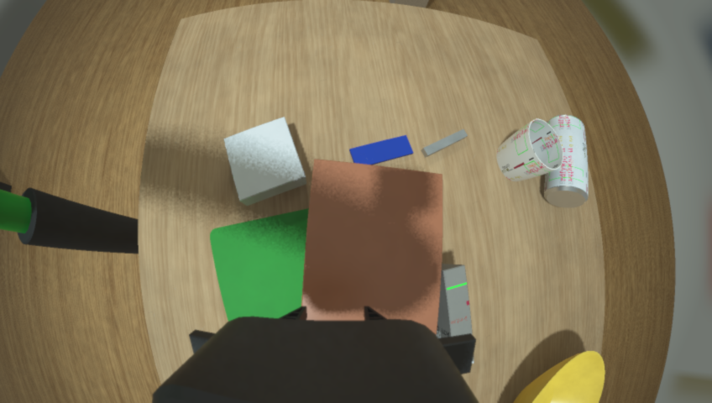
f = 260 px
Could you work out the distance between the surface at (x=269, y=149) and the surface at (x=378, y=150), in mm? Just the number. 112
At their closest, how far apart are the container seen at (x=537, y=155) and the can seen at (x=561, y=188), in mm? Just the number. 18
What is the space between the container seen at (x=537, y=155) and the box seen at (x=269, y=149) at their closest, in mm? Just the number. 234
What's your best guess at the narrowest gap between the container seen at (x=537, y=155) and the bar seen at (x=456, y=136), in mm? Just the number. 50
